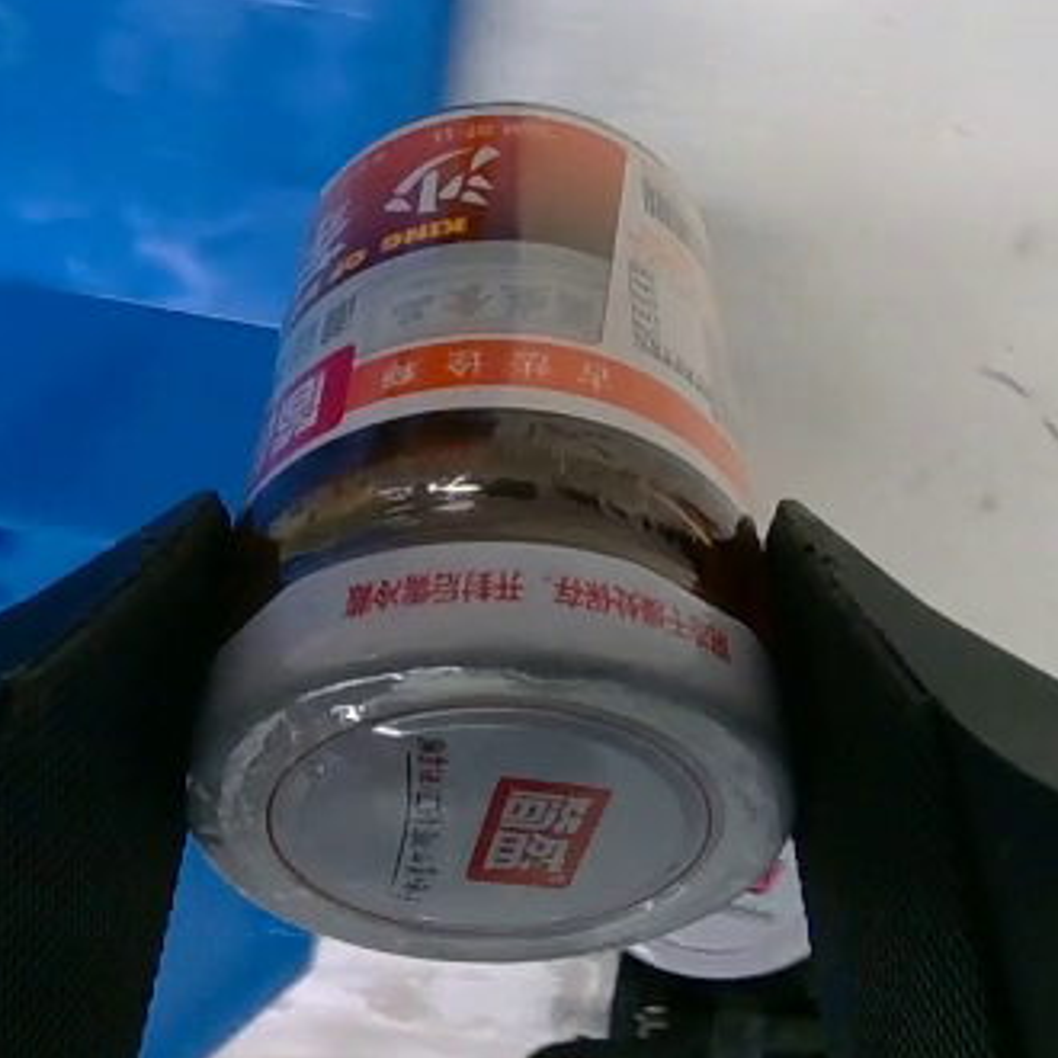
With the gripper opened to 3 centimeters, will the pinched red-marked bottle fit between the fingers? (Y/N)
=> N.
Find the distance between the pinched red-marked bottle and the camera. (in cm) Answer in a sentence.
=> From the lens, the pinched red-marked bottle is about 10.9 centimeters away.
